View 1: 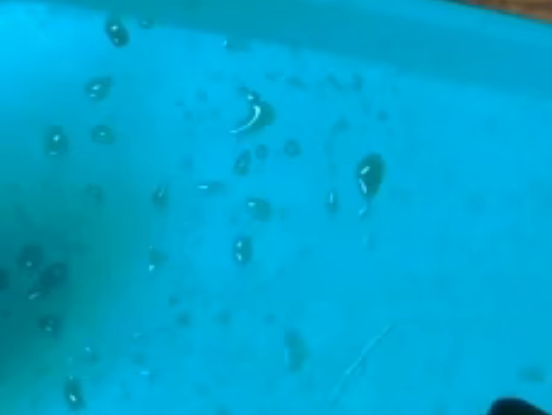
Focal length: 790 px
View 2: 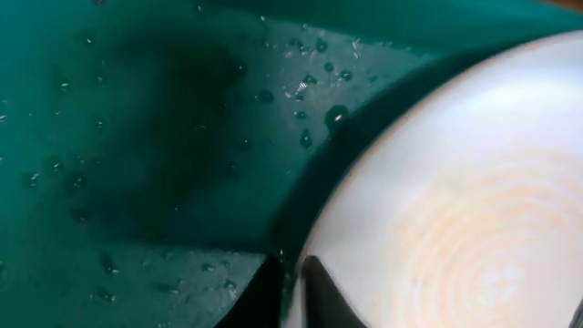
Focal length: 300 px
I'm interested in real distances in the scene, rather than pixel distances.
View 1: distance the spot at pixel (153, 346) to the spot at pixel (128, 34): 71 mm
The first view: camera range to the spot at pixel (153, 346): 181 mm
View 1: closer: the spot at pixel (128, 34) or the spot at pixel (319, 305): The spot at pixel (128, 34)
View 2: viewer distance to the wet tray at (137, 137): 89 mm
